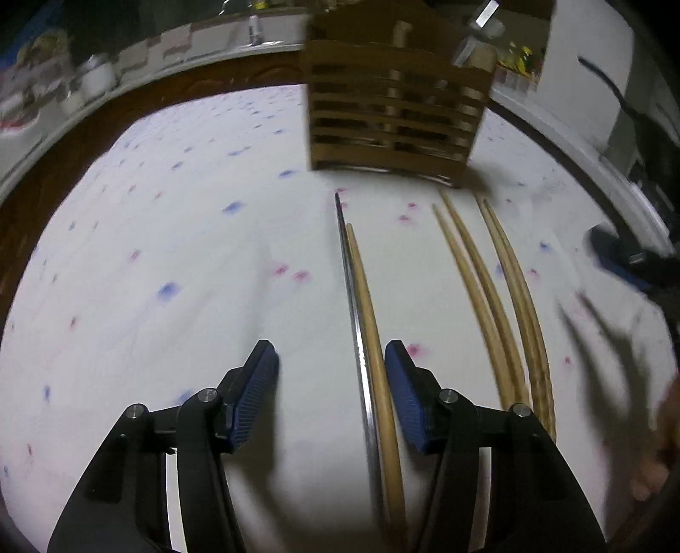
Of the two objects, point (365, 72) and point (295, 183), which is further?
point (295, 183)

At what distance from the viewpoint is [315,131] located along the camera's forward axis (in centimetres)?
18.7

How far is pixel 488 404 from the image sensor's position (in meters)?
0.105

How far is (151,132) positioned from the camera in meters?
0.304

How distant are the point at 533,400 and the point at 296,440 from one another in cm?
13.0

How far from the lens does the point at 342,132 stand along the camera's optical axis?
18.6 cm

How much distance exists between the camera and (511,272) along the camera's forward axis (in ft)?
0.503

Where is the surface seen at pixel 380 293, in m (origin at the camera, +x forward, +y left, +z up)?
(0.143, -0.029, -0.008)

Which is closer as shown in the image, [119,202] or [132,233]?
[132,233]

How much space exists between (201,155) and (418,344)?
0.270 m

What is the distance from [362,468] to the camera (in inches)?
3.58

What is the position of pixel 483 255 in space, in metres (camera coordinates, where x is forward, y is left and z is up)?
(0.163, -0.111, 0.017)

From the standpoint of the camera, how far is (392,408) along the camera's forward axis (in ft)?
0.345

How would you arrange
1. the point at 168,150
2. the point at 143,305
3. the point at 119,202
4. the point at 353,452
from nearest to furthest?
the point at 353,452 < the point at 143,305 < the point at 119,202 < the point at 168,150

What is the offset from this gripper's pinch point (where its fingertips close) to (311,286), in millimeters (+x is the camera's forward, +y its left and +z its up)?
(14, 9, 31)

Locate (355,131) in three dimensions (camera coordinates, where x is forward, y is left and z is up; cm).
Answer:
(18.4, -2.2, 11.8)

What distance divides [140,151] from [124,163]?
0.100ft

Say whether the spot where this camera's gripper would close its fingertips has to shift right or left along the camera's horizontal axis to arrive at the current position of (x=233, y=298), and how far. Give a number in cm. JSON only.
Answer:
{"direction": "left", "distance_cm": 5.2}

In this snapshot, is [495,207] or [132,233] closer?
[132,233]

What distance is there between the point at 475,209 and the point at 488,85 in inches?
4.24

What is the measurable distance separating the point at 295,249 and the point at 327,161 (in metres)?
0.101

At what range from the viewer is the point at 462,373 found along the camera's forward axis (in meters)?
0.116

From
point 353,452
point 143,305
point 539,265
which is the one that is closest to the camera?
point 353,452

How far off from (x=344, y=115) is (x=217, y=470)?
0.710 ft

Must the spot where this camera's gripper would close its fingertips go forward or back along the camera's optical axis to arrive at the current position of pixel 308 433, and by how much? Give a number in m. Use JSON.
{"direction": "back", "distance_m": 0.030}

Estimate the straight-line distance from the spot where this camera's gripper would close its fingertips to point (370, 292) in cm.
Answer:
3.9

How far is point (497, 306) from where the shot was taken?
0.449 ft
